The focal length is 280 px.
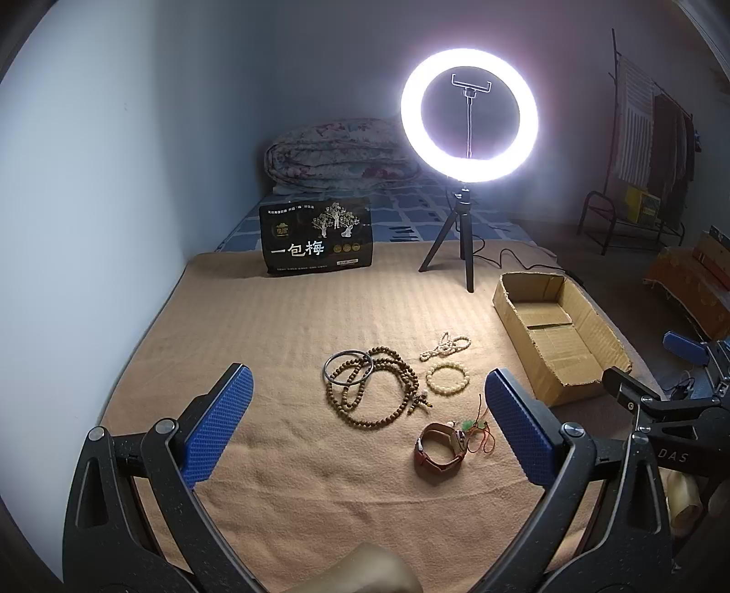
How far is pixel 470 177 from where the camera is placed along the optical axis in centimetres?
48.0

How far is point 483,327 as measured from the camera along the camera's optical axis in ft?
1.492

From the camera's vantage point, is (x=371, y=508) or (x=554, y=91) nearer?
(x=371, y=508)

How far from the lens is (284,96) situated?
4.182 feet

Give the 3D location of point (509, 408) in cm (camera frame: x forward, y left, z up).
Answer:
(8.4, -5.1, -4.3)

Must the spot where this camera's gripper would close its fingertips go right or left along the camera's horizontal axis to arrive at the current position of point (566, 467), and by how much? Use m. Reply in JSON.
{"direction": "right", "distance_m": 0.052}

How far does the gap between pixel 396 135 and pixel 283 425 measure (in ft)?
3.979

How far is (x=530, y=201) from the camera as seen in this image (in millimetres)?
1780

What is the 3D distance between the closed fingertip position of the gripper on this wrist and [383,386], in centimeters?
25.6

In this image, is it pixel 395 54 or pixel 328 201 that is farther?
pixel 395 54

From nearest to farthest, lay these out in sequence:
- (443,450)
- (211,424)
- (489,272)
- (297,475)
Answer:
1. (211,424)
2. (297,475)
3. (443,450)
4. (489,272)

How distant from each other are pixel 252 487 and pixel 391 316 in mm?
351

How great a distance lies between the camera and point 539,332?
0.427 meters

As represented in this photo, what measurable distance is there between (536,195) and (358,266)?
183.4 centimetres

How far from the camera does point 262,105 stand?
109.0 centimetres

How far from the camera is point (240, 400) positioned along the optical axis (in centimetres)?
9.4

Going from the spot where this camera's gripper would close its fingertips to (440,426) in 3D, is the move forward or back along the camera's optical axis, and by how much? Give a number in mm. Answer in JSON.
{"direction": "forward", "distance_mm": 165}

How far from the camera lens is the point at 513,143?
42.7 cm

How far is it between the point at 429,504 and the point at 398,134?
129.6 centimetres

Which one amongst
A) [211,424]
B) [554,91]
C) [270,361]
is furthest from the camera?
[554,91]

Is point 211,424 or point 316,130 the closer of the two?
point 211,424

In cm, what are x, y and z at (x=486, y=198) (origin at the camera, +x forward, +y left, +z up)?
(181.0, -86.2, 64.0)

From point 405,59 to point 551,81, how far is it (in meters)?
1.103

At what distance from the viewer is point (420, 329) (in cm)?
45.9

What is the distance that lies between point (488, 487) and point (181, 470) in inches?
12.27

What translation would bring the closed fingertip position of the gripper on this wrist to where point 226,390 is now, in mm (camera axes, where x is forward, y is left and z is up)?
(-45, 49, -1)

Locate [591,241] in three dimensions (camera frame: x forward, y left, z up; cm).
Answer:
(159.8, -169.8, 35.2)
